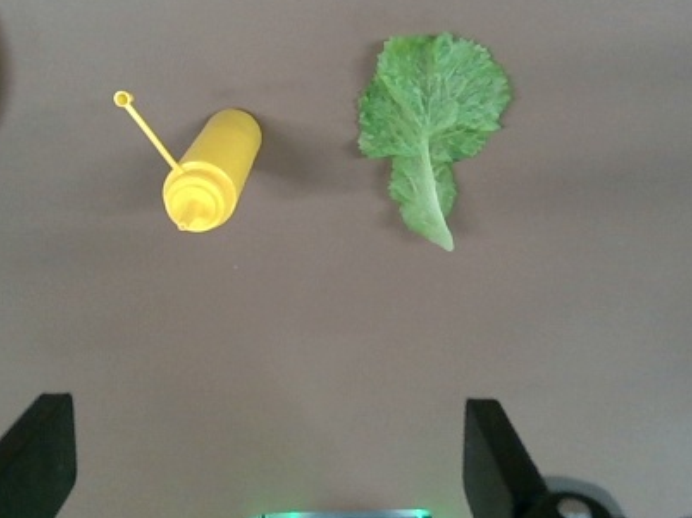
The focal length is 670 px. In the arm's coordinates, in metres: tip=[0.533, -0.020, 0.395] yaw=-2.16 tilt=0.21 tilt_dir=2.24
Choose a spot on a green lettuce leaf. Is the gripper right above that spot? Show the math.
Green lettuce leaf: pixel (436, 98)
Where the gripper would land: (331, 94)
Gap right in the image: about 0.083 m
Gap up in the image: about 0.000 m
Image right, in the arm's axes = (cos(yaw), sin(yaw)) = (cos(-2.16), sin(-2.16)) = (-0.556, -0.831)
Image up, in the arm's axes = (-sin(yaw), cos(yaw)) = (0.831, -0.556)
Move = gap right * image right + gap up * image up = 0.083 * (-0.556, -0.831) + 0.000 * (0.831, -0.556) = (-0.046, -0.069) m
Goal = tip + move = (0.533, -0.020) + (-0.046, -0.069) = (0.487, -0.089) m
Length of the move = sqrt((-0.046)^2 + (-0.069)^2) = 0.083 m
Lined up (within 0.02 m)? 0.083 >= 0.02, so no
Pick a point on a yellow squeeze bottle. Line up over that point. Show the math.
Yellow squeeze bottle: pixel (202, 190)
Where the gripper would land: (331, 94)
Gap right in the image: about -0.074 m
Gap up in the image: about -0.029 m
Image right, in the arm's axes = (cos(yaw), sin(yaw)) = (cos(-2.16), sin(-2.16)) = (-0.556, -0.831)
Image up, in the arm's axes = (-sin(yaw), cos(yaw)) = (0.831, -0.556)
Move = gap right * image right + gap up * image up = -0.074 * (-0.556, -0.831) + (-0.029) * (0.831, -0.556) = (0.017, 0.078) m
Goal = tip + move = (0.533, -0.020) + (0.017, 0.078) = (0.550, 0.058) m
Length of the move = sqrt(0.017^2 + 0.078^2) = 0.080 m
Lined up before moving (within 0.02 m)? 0.080 >= 0.02, so no
